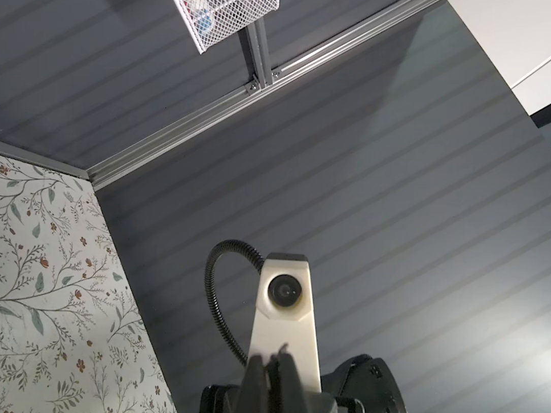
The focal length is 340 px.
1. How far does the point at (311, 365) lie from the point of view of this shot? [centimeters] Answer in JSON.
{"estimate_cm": 21.6}
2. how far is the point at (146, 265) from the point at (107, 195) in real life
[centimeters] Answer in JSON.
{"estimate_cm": 18.5}
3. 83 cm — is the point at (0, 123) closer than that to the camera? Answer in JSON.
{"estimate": true}
